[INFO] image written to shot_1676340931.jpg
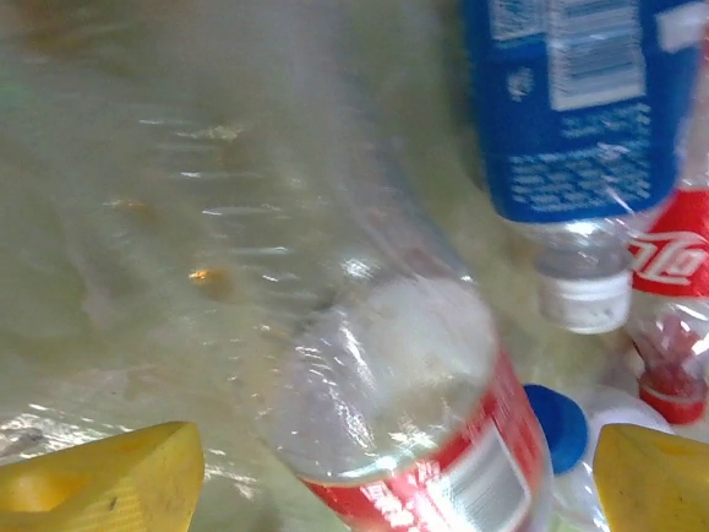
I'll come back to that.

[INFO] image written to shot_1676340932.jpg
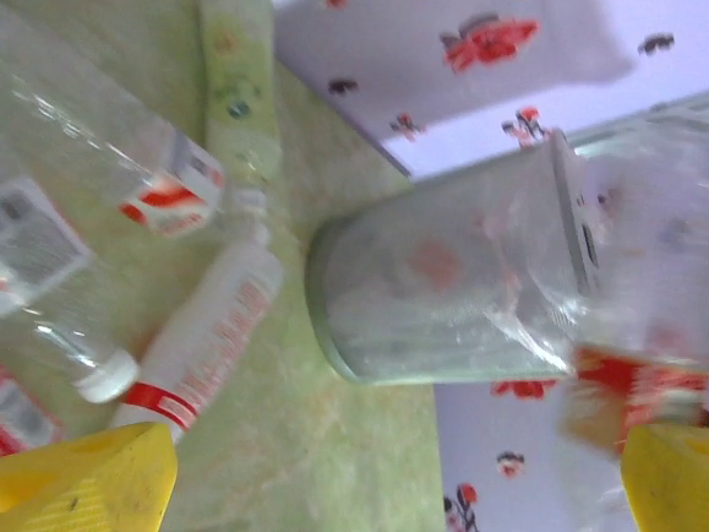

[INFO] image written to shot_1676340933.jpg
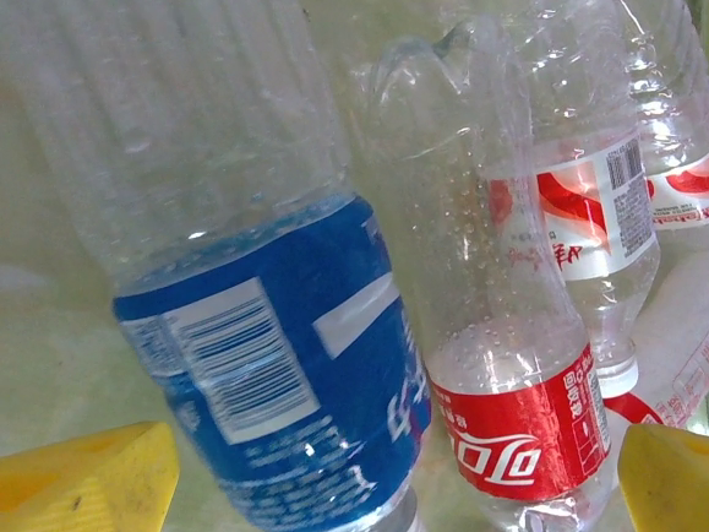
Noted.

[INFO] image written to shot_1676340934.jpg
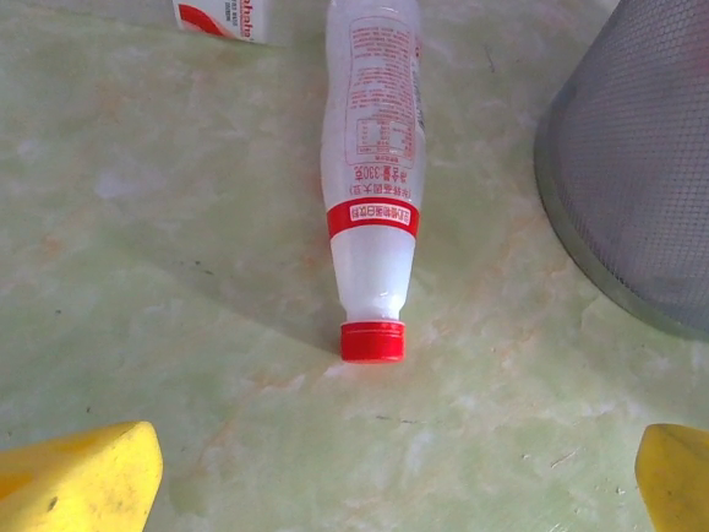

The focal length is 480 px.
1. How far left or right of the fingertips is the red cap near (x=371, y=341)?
12mm left
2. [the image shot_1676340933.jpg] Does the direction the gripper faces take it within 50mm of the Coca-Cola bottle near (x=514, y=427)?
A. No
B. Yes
A.
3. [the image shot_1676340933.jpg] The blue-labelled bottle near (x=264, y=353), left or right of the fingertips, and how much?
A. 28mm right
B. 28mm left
B.
